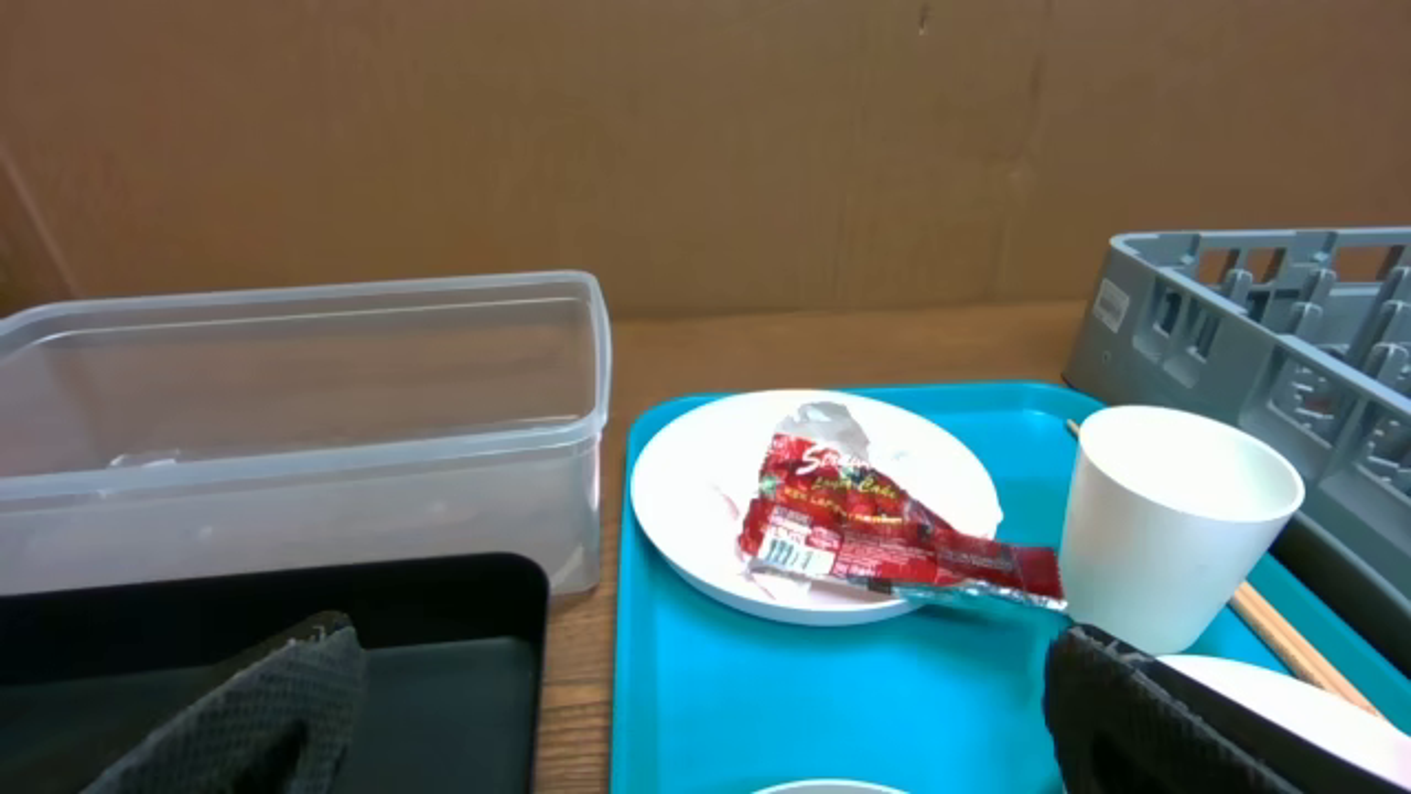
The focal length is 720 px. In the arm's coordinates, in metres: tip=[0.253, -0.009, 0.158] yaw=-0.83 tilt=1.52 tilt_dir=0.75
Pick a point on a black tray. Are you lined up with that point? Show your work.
Black tray: at (448, 614)
Spot straight below the gripper: below the image
Offset right in the image ≈ -0.109 m
Offset up in the image ≈ 0.152 m
Image right, in the arm's axes = (cos(yaw), sin(yaw)) = (cos(-0.83), sin(-0.83)) = (0.675, -0.738)
Image up, in the arm's axes = (-sin(yaw), cos(yaw)) = (0.738, 0.675)
Move = offset right × image right + offset up × image up = -0.109 × (0.675, -0.738) + 0.152 × (0.738, 0.675) = (0.039, 0.183) m
Target = tip + move = (0.253, -0.009) + (0.039, 0.183) = (0.292, 0.174) m
Distance to move = √(0.039² + 0.183²) = 0.187 m
Lined up (within 0.02 m)? 0.187 ≥ 0.02, so no
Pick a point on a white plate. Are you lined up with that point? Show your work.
White plate: at (697, 462)
Spot straight below the gripper: below the image
Offset right in the image ≈ -0.006 m
Offset up in the image ≈ 0.272 m
Image right, in the arm's axes = (cos(yaw), sin(yaw)) = (cos(-0.83), sin(-0.83)) = (0.675, -0.738)
Image up, in the arm's axes = (-sin(yaw), cos(yaw)) = (0.738, 0.675)
Move = offset right × image right + offset up × image up = -0.006 × (0.675, -0.738) + 0.272 × (0.738, 0.675) = (0.197, 0.188) m
Target = tip + move = (0.253, -0.009) + (0.197, 0.188) = (0.450, 0.179) m
Distance to move = √(0.197² + 0.188²) = 0.272 m
Lined up (within 0.02 m)? 0.272 ≥ 0.02, so no
